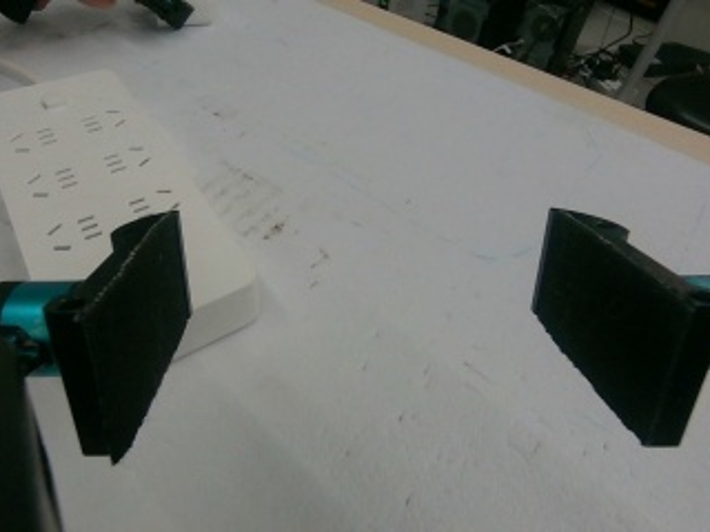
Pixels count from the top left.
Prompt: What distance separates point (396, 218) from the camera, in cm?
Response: 28.4 centimetres

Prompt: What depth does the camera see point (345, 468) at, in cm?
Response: 18.7 centimetres

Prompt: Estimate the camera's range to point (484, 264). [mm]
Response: 266 millimetres

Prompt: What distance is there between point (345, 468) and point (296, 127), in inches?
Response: 9.2 inches

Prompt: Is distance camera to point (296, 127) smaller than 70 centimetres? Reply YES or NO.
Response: YES

